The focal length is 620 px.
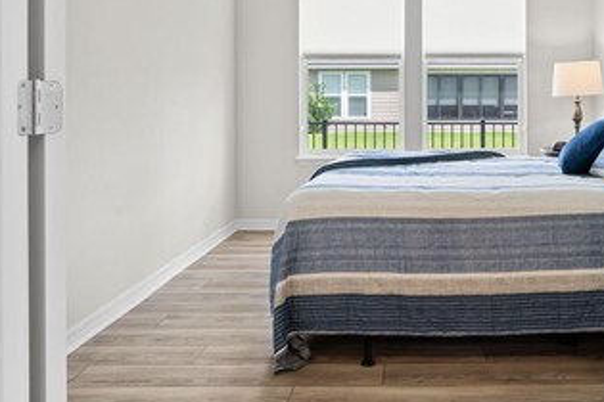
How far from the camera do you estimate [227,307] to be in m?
3.55

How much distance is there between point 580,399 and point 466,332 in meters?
0.51

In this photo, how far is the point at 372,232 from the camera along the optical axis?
2.57 m

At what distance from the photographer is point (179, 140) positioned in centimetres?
427

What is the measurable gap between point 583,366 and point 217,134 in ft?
11.1

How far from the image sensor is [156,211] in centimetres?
394

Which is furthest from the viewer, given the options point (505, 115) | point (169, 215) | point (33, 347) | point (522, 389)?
point (505, 115)

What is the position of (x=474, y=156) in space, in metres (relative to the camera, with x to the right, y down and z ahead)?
(1.07, -0.28, 3.74)

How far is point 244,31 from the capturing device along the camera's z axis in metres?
5.43

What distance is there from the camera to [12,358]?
1021 millimetres

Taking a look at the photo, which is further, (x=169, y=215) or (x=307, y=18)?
(x=307, y=18)

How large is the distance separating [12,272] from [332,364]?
1871 millimetres

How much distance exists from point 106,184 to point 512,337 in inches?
82.4

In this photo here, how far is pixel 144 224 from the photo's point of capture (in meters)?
3.79

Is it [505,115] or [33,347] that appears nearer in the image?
[33,347]

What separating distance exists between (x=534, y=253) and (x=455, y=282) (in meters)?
0.35

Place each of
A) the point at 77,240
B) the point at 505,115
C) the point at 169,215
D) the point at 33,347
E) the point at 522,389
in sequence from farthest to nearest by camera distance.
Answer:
the point at 505,115 → the point at 169,215 → the point at 77,240 → the point at 522,389 → the point at 33,347

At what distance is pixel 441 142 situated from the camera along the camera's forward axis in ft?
17.5

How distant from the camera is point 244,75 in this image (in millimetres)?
5483

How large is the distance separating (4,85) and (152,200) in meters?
2.95

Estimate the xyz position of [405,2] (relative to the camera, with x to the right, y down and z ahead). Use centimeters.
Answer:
(89, -173, 518)

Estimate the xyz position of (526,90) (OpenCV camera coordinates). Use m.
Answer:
(1.96, -0.96, 5.12)

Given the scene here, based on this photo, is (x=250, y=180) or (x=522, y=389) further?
(x=250, y=180)
